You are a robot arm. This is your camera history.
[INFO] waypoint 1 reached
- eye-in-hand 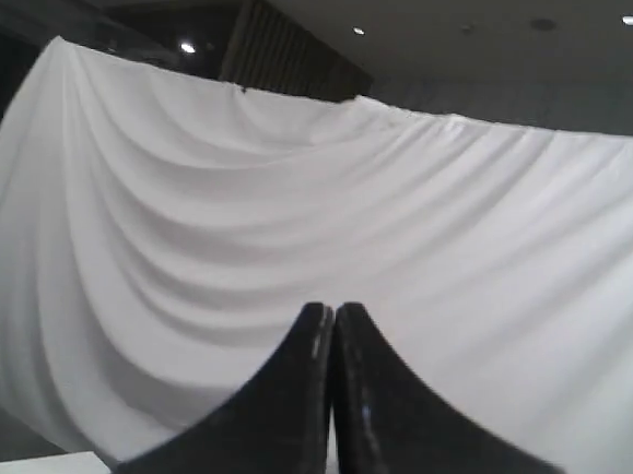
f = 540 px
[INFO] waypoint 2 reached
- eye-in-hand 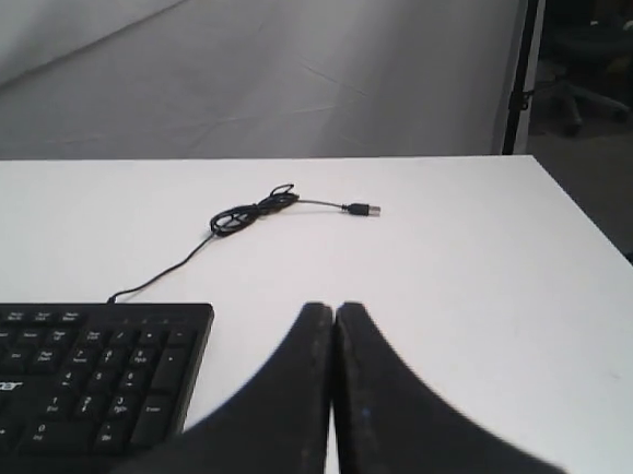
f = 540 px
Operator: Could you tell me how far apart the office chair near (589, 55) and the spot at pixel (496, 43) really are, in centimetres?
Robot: ~169.8 cm
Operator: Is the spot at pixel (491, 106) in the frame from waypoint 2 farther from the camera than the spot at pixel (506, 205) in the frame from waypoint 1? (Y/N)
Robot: Y
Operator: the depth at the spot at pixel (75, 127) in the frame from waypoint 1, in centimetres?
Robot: ~112.0 cm
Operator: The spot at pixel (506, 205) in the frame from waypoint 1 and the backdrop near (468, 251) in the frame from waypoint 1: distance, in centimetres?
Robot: ~8.4 cm
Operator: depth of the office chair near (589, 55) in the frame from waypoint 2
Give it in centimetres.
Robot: ~235.8 cm
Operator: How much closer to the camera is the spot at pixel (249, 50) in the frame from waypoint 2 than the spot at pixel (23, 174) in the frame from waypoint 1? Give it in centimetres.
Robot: 19.8 cm
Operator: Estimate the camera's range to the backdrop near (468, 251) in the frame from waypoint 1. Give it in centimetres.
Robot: ~77.9 cm
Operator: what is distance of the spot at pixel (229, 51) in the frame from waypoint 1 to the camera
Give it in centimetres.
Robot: ~316.3 cm
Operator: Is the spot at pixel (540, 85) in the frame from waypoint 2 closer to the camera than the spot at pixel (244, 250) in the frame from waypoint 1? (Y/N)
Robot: N
